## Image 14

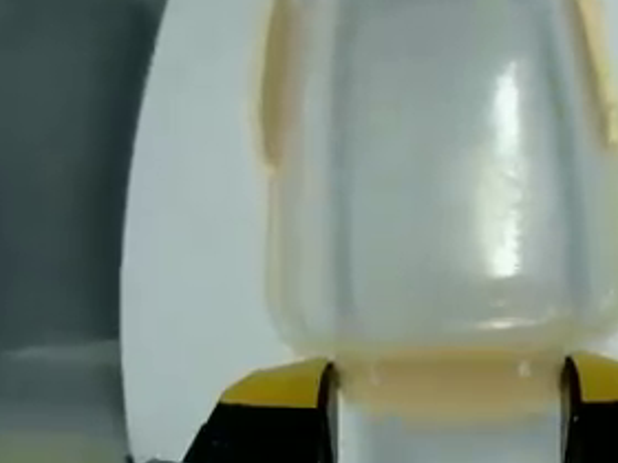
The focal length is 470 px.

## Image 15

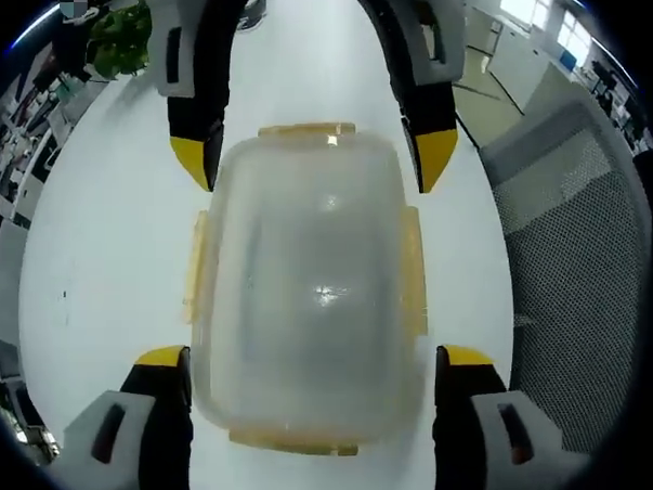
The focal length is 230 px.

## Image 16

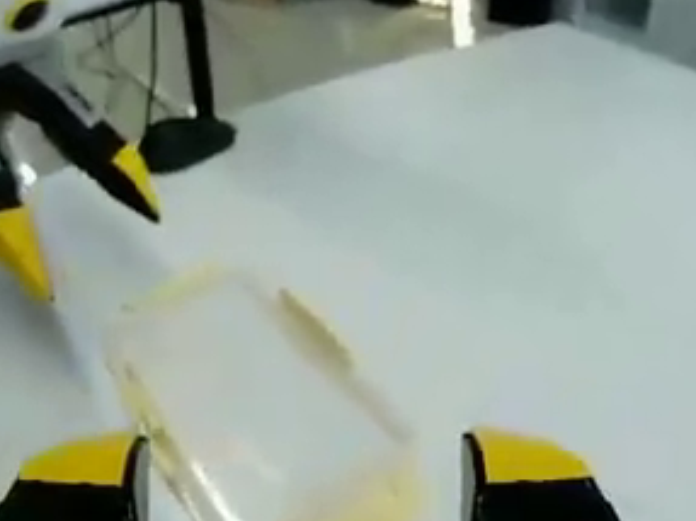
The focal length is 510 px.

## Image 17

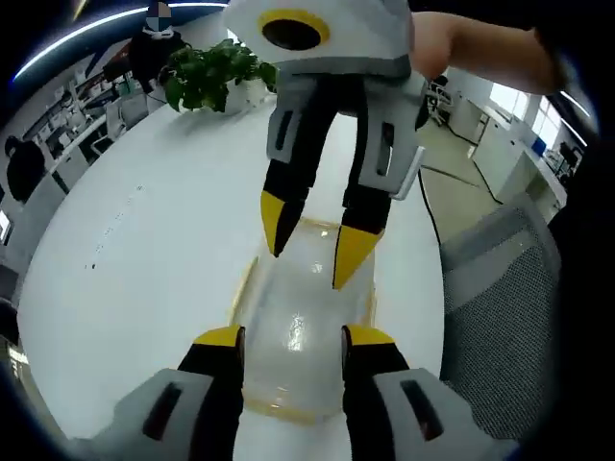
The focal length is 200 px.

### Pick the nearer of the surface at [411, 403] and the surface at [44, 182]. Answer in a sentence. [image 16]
That's the surface at [411, 403].

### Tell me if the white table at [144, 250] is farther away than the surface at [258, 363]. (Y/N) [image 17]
Y

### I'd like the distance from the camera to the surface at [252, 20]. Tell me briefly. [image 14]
Depth: 264 millimetres.

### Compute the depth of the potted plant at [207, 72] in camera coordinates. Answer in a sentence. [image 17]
It's 360 millimetres away.

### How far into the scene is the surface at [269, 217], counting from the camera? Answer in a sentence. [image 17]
The depth is 139 millimetres.

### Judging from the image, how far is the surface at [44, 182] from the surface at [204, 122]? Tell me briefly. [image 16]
Roughly 167 millimetres.

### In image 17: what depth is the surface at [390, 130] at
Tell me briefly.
Close to 82 millimetres.

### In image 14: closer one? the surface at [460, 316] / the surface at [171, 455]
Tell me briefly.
The surface at [460, 316], I think.

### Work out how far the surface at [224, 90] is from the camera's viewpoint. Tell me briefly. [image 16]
Depth: 2566 millimetres.

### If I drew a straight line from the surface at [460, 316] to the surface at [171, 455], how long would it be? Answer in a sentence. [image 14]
I get 191 millimetres.

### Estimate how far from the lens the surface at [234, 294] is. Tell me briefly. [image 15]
Roughly 161 millimetres.

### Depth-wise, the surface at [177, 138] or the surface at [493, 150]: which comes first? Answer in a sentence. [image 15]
I'd say the surface at [177, 138].

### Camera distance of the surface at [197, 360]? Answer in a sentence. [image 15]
The surface at [197, 360] sits about 144 millimetres away.

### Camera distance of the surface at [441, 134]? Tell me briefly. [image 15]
Roughly 87 millimetres from the viewpoint.

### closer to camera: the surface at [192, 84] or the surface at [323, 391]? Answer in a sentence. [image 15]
That would be the surface at [192, 84].

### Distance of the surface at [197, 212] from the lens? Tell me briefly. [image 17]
304 millimetres from the camera.

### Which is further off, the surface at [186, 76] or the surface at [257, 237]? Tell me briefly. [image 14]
The surface at [186, 76], I'd say.

